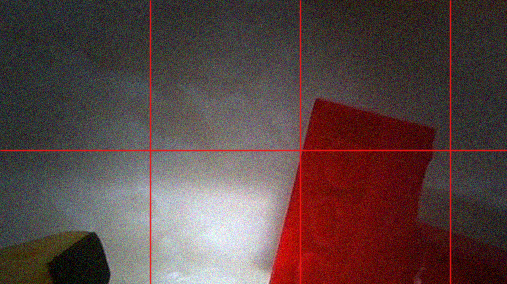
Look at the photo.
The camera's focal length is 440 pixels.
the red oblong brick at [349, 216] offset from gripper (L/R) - Right: 0.9 cm
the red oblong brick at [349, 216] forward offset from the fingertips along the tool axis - 1.7 cm
